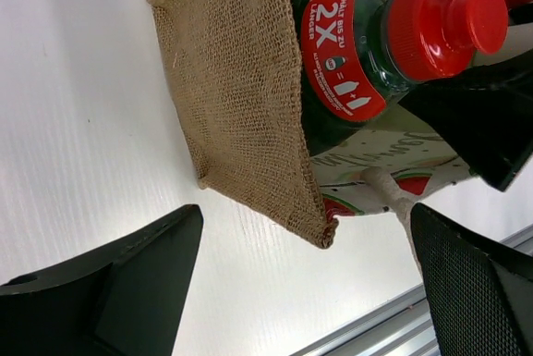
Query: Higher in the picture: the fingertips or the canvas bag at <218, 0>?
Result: the canvas bag at <218, 0>
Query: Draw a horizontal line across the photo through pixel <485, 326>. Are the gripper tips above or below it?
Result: above
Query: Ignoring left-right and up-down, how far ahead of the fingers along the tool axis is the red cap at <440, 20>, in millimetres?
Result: 15 mm
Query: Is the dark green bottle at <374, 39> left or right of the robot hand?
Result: right
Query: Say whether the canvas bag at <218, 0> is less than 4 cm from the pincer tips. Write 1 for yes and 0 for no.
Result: 0
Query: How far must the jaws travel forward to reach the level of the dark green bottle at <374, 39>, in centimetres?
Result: 2.3 cm
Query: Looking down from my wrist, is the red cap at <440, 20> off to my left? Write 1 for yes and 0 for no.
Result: 0
